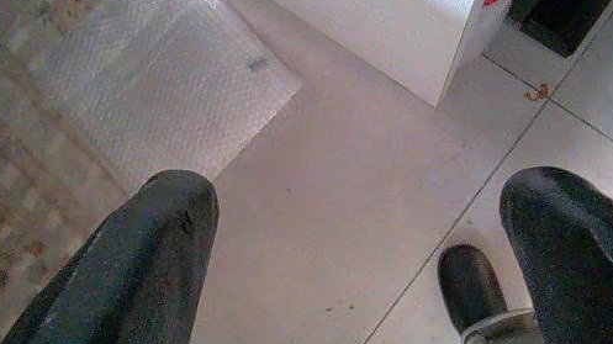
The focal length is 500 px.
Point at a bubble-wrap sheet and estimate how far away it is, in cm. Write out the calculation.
Pixel: (167, 72)
Edges: (92, 149), (235, 10)
Size in pixels = √((235 − 92)² + (149 − 10)²) = 199 px
Physical size ≈ 29.2 cm
Distance = focal length × physical size / size in pixels = 500 × 29.2 / 199 = 73.4 cm
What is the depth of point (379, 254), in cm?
65.4
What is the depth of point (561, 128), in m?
0.62
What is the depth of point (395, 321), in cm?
64.8
